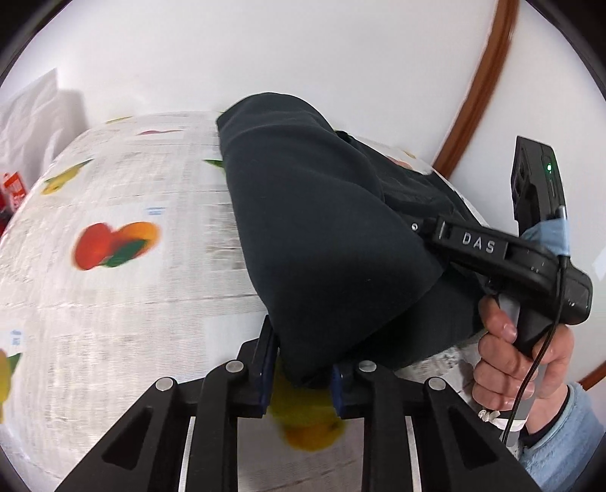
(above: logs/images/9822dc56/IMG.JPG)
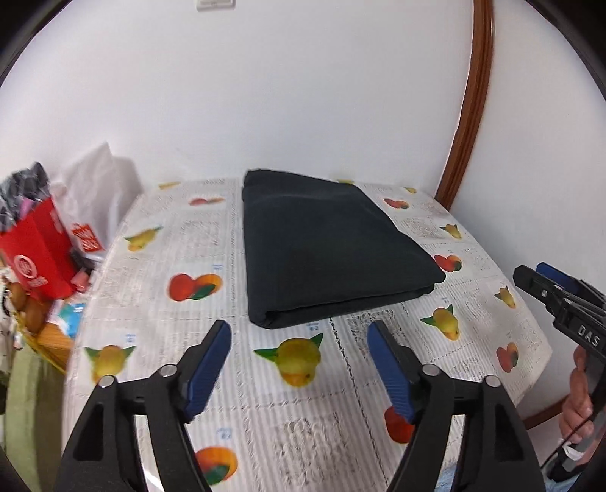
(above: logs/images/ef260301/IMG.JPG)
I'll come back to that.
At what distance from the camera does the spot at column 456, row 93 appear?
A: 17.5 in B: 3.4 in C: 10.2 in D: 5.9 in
A: 17.5 in
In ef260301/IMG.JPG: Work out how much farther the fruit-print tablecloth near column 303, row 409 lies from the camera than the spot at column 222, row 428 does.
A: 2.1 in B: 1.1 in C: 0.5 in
B: 1.1 in
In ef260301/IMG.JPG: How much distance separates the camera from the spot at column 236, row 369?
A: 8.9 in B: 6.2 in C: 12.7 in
A: 8.9 in
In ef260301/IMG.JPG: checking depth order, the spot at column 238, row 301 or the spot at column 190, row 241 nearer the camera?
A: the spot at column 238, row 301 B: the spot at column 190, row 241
A: the spot at column 238, row 301
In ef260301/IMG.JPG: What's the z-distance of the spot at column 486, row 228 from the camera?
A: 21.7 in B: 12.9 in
A: 21.7 in
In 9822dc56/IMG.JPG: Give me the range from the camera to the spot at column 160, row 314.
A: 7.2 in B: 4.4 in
B: 4.4 in
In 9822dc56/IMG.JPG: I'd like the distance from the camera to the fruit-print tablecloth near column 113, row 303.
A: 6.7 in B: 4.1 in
B: 4.1 in
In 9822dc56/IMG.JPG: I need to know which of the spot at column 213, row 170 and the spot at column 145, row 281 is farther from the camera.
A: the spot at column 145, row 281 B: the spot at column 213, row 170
B: the spot at column 213, row 170
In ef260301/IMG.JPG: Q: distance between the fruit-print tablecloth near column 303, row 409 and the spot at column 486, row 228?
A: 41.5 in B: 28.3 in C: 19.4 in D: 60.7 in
B: 28.3 in
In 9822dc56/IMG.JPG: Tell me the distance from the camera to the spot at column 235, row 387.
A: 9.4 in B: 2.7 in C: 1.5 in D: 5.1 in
B: 2.7 in
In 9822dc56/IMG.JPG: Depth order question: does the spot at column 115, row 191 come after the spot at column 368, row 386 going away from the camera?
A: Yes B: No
A: Yes
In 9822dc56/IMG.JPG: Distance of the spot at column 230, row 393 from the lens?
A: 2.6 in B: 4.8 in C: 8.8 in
A: 2.6 in
